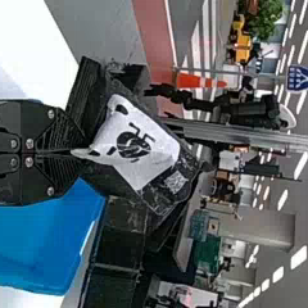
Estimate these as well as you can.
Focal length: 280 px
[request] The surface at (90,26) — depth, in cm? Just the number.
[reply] 191.7
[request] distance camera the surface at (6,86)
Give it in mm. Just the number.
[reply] 442
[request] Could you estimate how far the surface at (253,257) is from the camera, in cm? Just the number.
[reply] 745.3
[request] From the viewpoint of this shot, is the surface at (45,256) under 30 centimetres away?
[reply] No.
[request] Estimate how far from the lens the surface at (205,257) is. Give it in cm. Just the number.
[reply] 320.6
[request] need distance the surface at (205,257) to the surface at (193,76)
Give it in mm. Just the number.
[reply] 2448
